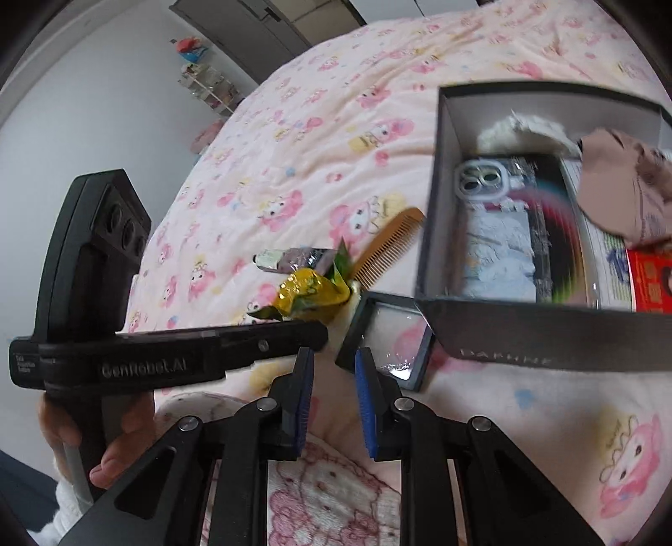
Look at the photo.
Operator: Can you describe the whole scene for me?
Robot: A black gripper reaches over a bed covered with a pale pink cartoon-print sheet, while a hand holds another black handheld device on the left. A dark open box full of assorted items sits on the right, with a comb, a small dark-framed rectangular item and some shiny wrapped things beside it. A white wall and grey doors are visible in the background.
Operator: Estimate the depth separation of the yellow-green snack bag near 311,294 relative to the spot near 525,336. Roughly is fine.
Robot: approx. 115 mm
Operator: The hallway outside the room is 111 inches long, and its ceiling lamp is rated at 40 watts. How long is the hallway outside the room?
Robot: The hallway outside the room is 111 inches long.
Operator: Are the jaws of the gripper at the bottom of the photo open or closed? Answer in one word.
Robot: Open
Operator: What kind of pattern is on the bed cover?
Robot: It has a print of pink cartoon characters on a pale background.
